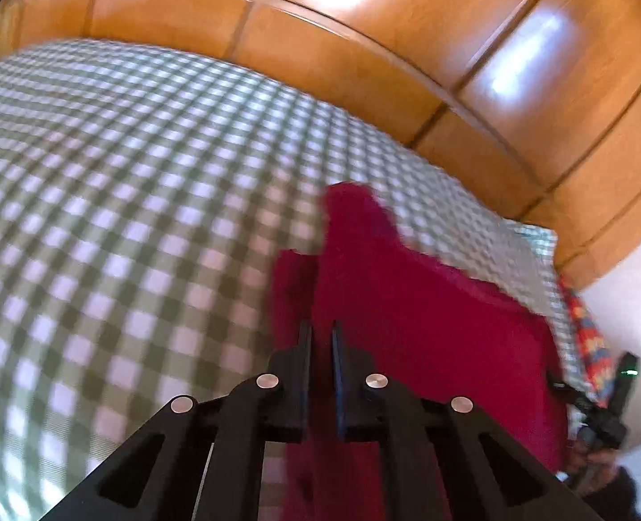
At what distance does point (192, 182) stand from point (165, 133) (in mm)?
75

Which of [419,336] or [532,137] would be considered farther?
[532,137]

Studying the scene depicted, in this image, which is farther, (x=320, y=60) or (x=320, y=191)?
(x=320, y=60)

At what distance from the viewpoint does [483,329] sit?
0.787ft

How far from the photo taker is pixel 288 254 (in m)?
0.20

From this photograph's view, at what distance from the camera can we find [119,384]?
0.10 m

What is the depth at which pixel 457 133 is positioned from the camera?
0.47 meters

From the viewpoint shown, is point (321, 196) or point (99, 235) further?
point (321, 196)

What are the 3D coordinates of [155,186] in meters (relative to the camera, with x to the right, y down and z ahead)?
(-0.127, -0.057, 0.179)

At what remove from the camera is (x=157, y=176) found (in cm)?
18.4

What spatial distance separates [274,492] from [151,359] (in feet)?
0.31

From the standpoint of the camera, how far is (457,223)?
389mm

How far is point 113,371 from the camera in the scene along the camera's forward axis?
0.339ft

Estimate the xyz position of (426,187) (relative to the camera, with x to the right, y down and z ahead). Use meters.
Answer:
(0.165, -0.113, 0.396)

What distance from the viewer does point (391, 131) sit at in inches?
19.41

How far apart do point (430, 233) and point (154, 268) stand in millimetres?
305

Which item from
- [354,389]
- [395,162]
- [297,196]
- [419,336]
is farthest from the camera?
[395,162]

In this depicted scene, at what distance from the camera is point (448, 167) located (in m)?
0.54

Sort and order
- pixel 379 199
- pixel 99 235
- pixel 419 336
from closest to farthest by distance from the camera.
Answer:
pixel 99 235, pixel 419 336, pixel 379 199

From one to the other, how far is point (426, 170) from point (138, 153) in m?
0.43

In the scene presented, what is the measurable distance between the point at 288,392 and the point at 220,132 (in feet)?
0.87

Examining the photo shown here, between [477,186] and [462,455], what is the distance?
0.66m

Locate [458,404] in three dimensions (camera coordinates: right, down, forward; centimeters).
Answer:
(3.9, 4.0, 6.3)
